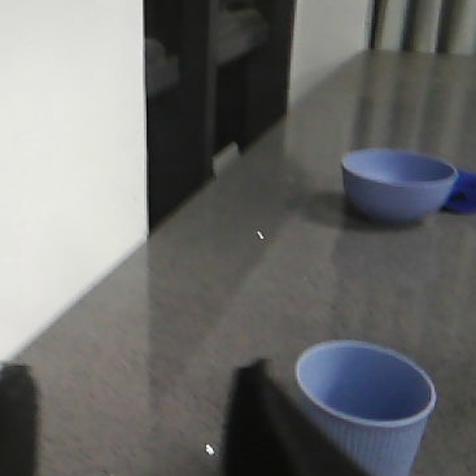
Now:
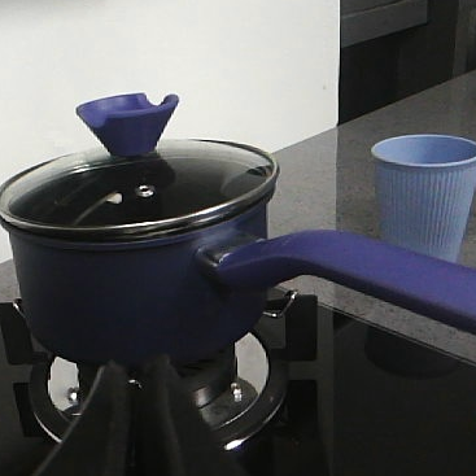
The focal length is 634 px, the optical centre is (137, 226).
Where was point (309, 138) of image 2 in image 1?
[125, 257]
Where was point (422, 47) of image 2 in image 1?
[176, 108]
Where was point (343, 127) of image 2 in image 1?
[156, 239]
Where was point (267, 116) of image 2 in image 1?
[82, 244]
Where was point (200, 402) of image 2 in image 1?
out of view
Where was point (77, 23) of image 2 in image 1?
out of view
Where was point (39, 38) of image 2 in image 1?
out of view
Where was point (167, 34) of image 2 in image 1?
out of view
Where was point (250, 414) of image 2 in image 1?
out of view
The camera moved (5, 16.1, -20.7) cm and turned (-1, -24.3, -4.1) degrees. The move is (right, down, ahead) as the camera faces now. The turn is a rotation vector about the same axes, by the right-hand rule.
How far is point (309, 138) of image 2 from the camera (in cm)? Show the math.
In image 1: (125, 257)
Lens distortion: small
With the camera's turn undone = (125, 257) rotated by (1, 24.3, 4.1) degrees = (406, 257)
Disparity in y = 257 - 138 = 119 px
Pixels from centre = 257 - 226 = 31 px
Depth = (focal length * move down - pixels from centre * move ahead) / disparity = (634 * 16.1 - 31 * (-20.7)) / 119 = (10207.4 - (-641.7)) / 119 = 10849.1 / 119 = 91.2 cm
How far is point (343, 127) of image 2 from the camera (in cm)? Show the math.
In image 1: (156, 239)
Lens distortion: small
With the camera's turn undone = (156, 239) rotated by (1, 24.3, 4.1) degrees = (445, 241)
Disparity in y = 241 - 127 = 114 px
Pixels from centre = 241 - 226 = 15 px
Depth = (focal length * move down - pixels from centre * move ahead) / disparity = (634 * 16.1 - 15 * (-20.7)) / 114 = (10207.4 - (-310.5)) / 114 = 10517.9 / 114 = 92.3 cm
